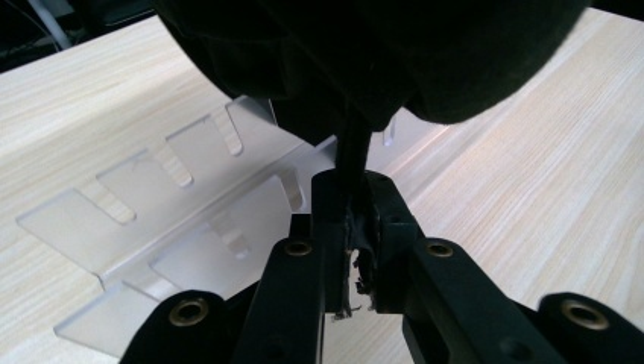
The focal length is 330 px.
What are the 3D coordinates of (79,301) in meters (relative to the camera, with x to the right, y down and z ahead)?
(-0.149, 0.073, 0.201)

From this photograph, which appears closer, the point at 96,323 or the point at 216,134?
the point at 96,323

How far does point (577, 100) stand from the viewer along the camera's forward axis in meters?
0.29

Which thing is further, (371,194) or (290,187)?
(290,187)

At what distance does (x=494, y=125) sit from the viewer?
0.918ft

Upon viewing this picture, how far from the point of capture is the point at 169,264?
0.452 feet

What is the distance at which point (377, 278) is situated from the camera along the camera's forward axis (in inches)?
3.27

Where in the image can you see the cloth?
(365, 53)

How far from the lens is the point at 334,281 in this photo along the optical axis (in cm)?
8.5

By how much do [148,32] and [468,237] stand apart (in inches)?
16.51

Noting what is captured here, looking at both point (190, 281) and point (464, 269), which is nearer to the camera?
point (464, 269)

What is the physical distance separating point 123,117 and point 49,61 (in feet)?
0.52

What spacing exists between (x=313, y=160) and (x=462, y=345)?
0.412ft

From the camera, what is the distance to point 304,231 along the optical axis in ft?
0.30

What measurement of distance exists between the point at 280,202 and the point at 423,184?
0.397 ft

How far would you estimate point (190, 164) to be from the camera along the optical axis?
198 millimetres

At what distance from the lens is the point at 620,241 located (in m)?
0.21

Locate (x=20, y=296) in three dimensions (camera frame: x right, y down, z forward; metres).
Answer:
(-0.189, 0.071, 0.205)
